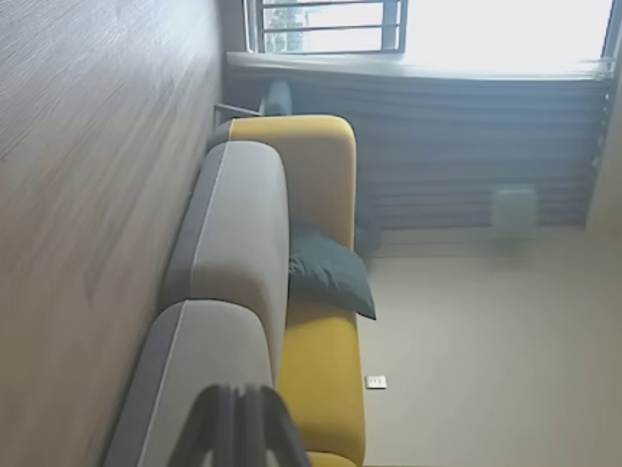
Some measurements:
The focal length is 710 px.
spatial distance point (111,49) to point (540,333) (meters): 2.40
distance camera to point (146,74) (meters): 2.04
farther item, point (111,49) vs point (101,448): point (111,49)
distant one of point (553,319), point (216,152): point (553,319)
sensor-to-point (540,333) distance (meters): 3.32
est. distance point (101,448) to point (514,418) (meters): 1.85
